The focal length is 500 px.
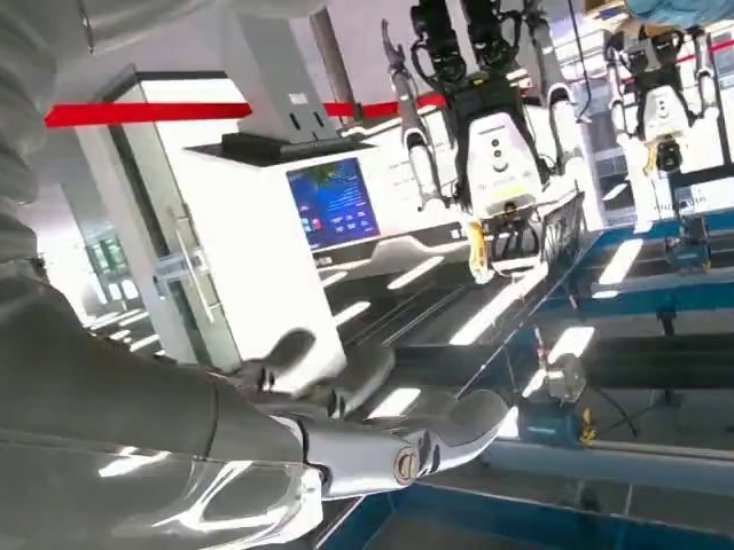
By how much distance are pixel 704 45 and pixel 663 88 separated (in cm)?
38.2

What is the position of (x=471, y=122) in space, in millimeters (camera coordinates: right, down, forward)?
(401, -586, 1893)

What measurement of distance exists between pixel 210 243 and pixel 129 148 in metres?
0.923

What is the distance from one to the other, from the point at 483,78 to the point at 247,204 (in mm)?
1938

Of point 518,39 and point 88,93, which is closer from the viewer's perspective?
point 518,39

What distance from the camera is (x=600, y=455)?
202.4cm

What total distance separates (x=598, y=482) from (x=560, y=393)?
1.635ft

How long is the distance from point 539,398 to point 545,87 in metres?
1.248

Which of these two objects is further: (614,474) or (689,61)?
(689,61)

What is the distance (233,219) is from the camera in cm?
325.3

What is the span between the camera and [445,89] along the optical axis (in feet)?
6.432

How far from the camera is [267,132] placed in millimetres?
1346

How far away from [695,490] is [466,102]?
1.762 meters

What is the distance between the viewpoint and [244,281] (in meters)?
3.269

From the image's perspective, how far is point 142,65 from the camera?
309.4cm

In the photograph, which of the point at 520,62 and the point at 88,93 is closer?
the point at 520,62

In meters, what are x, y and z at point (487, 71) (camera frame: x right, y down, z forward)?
(0.466, -0.784, 1.903)

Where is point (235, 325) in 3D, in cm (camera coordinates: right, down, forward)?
(-83.6, 32.5, 316.8)

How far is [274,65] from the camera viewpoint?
1.322 metres

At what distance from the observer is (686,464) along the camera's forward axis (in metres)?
1.860

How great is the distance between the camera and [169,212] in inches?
126.46
